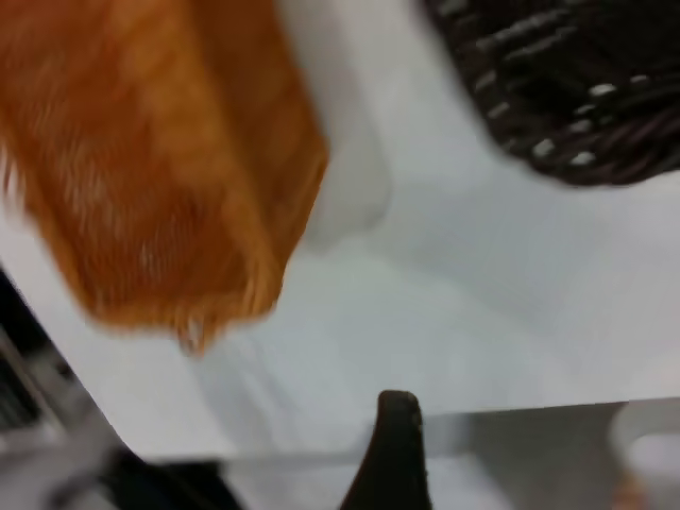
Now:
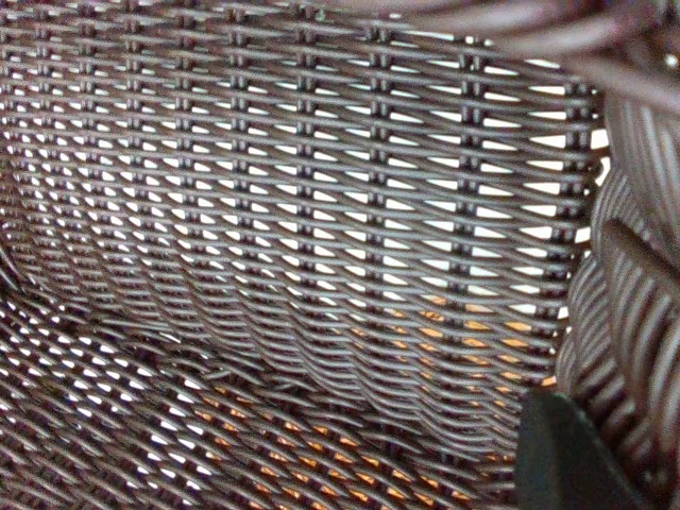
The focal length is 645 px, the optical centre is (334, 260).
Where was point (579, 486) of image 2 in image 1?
on the gripper
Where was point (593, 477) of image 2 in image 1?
on the gripper
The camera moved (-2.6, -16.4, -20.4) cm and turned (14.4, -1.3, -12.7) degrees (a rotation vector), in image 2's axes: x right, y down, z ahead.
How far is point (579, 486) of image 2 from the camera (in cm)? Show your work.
In image 1: it moves with the camera, so can't triangulate
Estimated depth ≈ 9.2 cm
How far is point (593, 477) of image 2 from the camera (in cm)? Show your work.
In image 1: it moves with the camera, so can't triangulate
Estimated depth ≈ 9.4 cm
